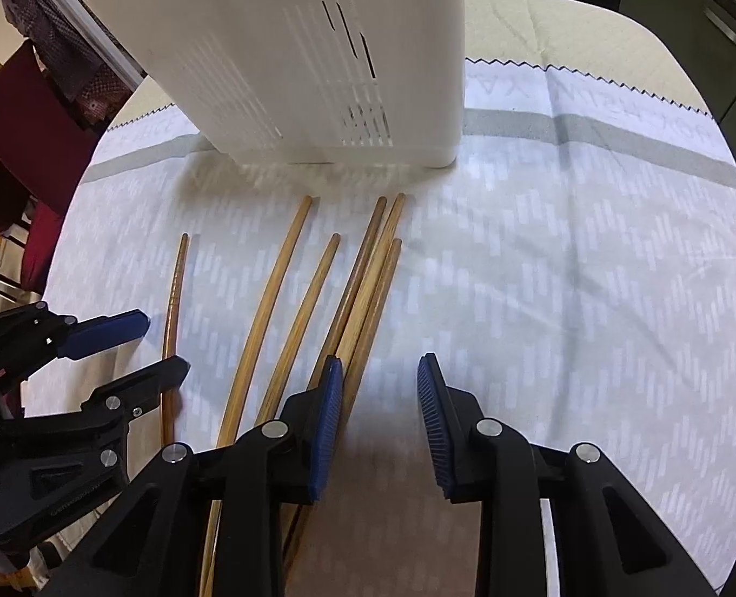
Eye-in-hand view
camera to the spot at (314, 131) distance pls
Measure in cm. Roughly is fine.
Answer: 14
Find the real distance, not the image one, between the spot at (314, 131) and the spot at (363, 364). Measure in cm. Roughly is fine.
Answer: 11
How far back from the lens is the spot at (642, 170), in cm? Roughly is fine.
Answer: 13
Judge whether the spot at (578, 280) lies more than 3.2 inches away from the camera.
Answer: yep
